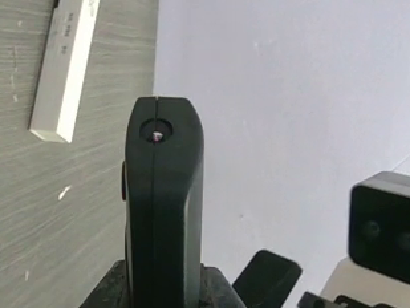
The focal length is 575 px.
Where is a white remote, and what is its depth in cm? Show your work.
Pixel: (67, 44)
Edge pixels: (46, 40), (89, 49)
Apparent size = sqrt((89 - 46)^2 + (49 - 40)^2) = 44 px
Actual size ≈ 3.4 cm
Distance = focal length * actual size / apparent size = 575 * 3.4 / 44 = 44.4 cm
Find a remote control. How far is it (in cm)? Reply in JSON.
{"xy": [162, 185], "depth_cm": 9.0}
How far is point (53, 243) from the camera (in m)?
0.508
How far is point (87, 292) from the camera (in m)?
0.608
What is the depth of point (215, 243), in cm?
82.3
